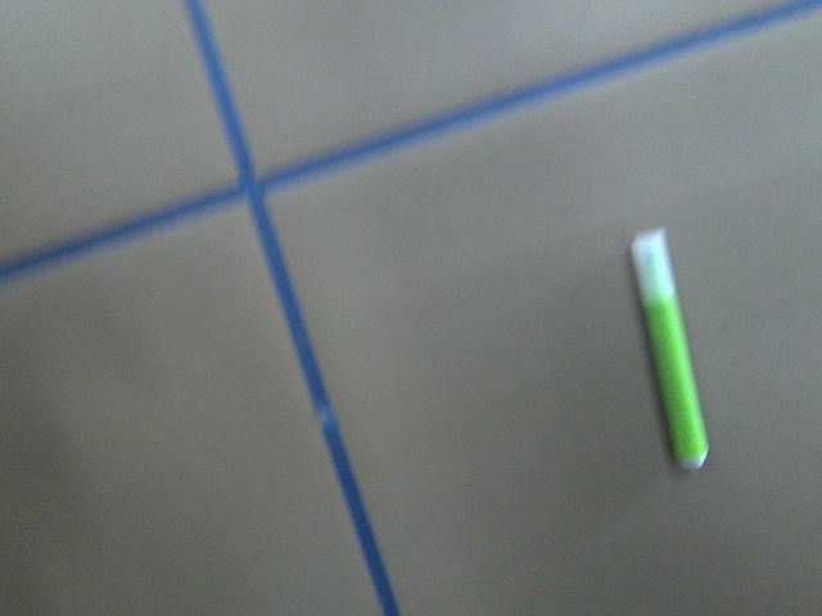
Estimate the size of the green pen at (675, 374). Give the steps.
Real span ≈ 14.4 cm
Opposite edges: (646, 231), (694, 468)
Apparent span = √((694 - 646)² + (468 - 231)²) = 242 px
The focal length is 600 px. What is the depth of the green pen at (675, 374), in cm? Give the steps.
Distance from the camera = focal length × real span / apparent span = 600 × 14.4 / 242 = 35.7 cm
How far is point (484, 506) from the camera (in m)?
0.356
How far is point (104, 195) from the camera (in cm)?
34.0
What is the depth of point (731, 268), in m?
0.347
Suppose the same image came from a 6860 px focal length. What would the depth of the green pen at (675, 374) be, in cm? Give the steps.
Distance from the camera = focal length × real span / apparent span = 6860 × 14.4 / 242 = 408.2 cm
